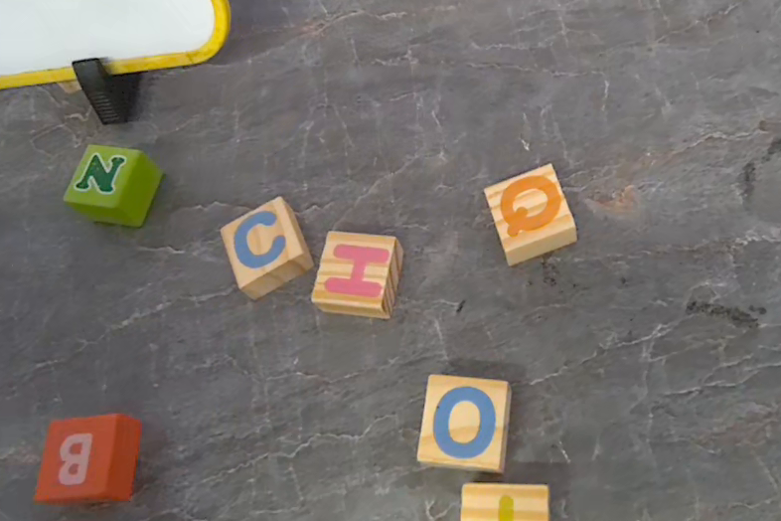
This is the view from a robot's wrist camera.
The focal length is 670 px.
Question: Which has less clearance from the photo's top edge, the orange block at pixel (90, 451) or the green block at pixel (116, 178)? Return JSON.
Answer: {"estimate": "the green block"}

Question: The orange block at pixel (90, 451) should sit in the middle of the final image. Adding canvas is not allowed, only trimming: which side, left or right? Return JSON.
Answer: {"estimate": "right"}

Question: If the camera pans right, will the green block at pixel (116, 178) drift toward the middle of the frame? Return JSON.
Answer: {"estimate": "no"}

